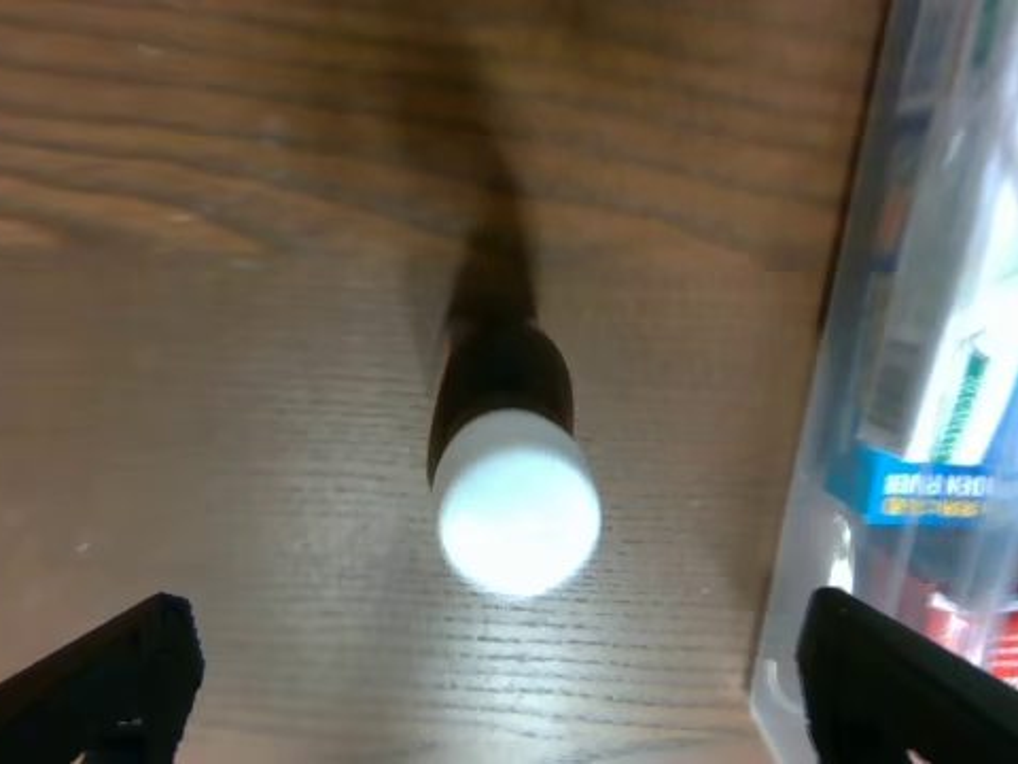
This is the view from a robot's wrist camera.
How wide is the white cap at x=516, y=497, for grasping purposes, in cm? 2.7 centimeters
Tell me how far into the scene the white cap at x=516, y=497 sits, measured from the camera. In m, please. 0.119 meters
